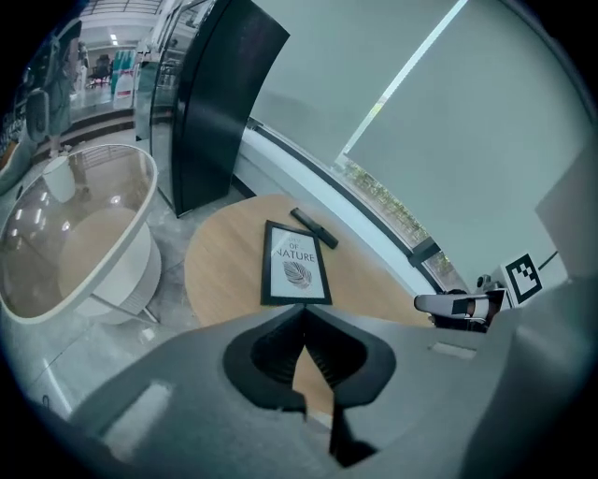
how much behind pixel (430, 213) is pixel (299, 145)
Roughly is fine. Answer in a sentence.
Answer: The front-to-back separation from pixel (430, 213) back to pixel (299, 145) is 23 centimetres.
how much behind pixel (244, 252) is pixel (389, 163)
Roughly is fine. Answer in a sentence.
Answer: The front-to-back separation from pixel (244, 252) back to pixel (389, 163) is 37 centimetres.
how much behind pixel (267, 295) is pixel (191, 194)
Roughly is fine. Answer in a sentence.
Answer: The front-to-back separation from pixel (267, 295) back to pixel (191, 194) is 50 centimetres.
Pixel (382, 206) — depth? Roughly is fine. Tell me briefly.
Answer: The scene depth at pixel (382, 206) is 91 centimetres.
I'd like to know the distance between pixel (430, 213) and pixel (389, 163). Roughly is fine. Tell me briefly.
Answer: The distance separating pixel (430, 213) and pixel (389, 163) is roughly 39 centimetres.
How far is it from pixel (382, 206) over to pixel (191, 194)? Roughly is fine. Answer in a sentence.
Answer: The vector from pixel (382, 206) to pixel (191, 194) has a length of 130 centimetres.
